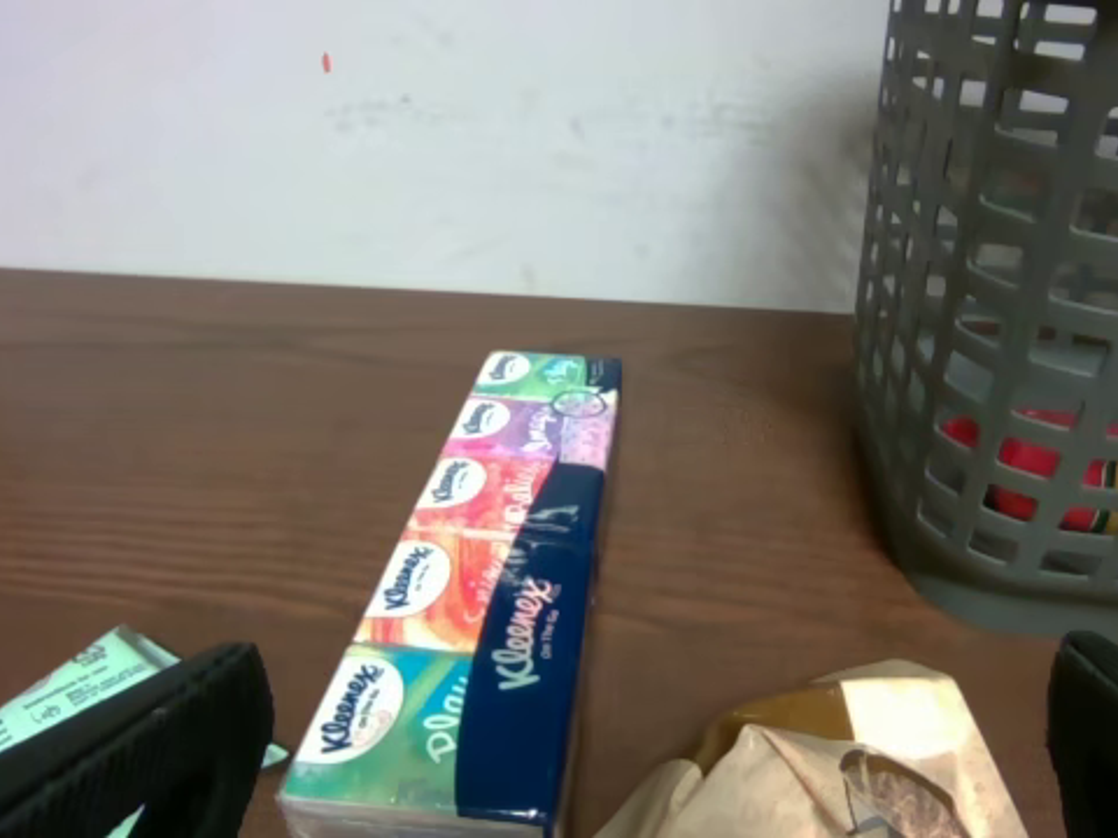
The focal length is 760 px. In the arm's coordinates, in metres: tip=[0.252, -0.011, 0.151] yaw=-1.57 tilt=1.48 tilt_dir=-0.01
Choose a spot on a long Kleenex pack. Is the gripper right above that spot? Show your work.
Long Kleenex pack: at (432, 753)
Going straight down, the gripper lands: below the picture
Offset right in the picture ≈ -0.046 m
Offset up in the picture ≈ 0.066 m
Picture right, in the arm's axes = (cos(yaw), sin(yaw)) = (cos(-1.57), sin(-1.57)) = (0.001, -1.000)
Picture up, in the arm's axes = (-sin(yaw), cos(yaw)) = (1.000, 0.001)
Move = offset right × picture right + offset up × picture up = -0.046 × (0.001, -1.000) + 0.066 × (1.000, 0.001) = (0.066, 0.046) m
New position = tip + move = (0.252, -0.011) + (0.066, 0.046) = (0.318, 0.035) m
Distance to move = √(0.066² + 0.046²) = 0.080 m
Lined up (within 0.02 m)? 0.080 ≥ 0.02, so no
